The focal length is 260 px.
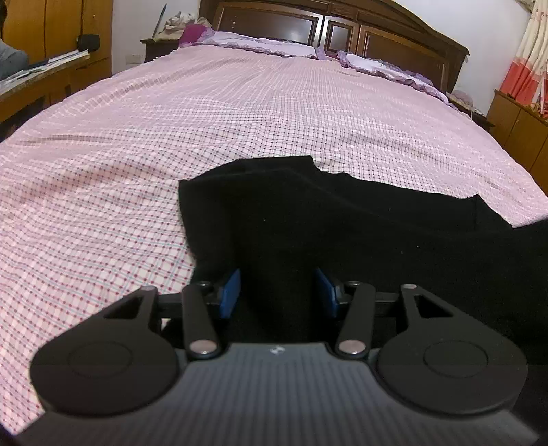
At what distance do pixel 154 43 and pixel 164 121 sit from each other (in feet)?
5.278

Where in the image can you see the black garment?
(343,222)

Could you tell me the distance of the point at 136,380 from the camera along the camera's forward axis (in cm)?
4.5

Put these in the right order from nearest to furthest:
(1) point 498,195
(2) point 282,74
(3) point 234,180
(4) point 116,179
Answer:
(3) point 234,180 → (4) point 116,179 → (1) point 498,195 → (2) point 282,74

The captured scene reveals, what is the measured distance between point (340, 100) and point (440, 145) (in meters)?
0.271

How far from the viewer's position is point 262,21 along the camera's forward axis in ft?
4.805

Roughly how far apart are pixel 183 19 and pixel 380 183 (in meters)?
1.877

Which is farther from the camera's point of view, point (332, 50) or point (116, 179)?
point (332, 50)

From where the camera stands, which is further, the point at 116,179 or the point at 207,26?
the point at 207,26

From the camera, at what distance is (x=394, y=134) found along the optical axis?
41.0 centimetres

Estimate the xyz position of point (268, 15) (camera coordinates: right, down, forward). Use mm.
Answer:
(-74, -1434, 1444)

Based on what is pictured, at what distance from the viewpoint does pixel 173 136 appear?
29.0cm

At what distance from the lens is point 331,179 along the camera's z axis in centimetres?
27.1

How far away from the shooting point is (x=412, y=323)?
0.067m

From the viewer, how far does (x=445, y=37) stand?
138.0 cm

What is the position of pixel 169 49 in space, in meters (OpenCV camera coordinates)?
(-0.728, -1.108, 1.343)

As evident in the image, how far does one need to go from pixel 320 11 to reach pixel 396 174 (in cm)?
181.7

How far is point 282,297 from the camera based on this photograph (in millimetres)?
140
